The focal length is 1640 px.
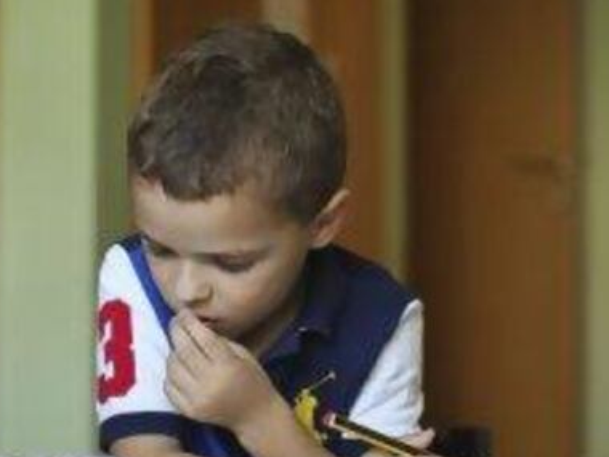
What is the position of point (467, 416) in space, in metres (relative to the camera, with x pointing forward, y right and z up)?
(4.55, 0.45, -0.52)

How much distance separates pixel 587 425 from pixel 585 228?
21.9 inches

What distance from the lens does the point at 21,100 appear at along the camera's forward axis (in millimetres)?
3090

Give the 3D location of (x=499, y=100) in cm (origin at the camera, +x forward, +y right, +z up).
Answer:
(460, 54, 36)

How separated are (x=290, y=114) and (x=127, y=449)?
0.92 feet

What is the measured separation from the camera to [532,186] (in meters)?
4.60

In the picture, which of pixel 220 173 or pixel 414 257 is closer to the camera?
pixel 220 173

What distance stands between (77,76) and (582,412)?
2147mm

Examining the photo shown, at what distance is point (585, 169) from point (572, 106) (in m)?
0.21

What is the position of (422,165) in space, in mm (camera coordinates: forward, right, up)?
(4676, 334, 178)

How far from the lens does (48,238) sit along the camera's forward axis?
3031mm

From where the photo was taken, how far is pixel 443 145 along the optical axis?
184 inches

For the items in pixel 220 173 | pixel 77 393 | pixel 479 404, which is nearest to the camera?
pixel 220 173

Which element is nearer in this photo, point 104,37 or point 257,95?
point 257,95

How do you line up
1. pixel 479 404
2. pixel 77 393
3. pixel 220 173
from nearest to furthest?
1. pixel 220 173
2. pixel 77 393
3. pixel 479 404

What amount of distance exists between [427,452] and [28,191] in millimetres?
2047

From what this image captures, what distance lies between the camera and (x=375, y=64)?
3.85 m

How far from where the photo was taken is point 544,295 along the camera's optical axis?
180 inches

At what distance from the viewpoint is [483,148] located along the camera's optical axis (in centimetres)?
462

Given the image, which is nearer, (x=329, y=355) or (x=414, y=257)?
(x=329, y=355)

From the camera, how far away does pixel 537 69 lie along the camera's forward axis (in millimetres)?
4591

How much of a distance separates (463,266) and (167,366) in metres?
3.49

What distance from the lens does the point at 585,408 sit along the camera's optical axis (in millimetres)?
4653
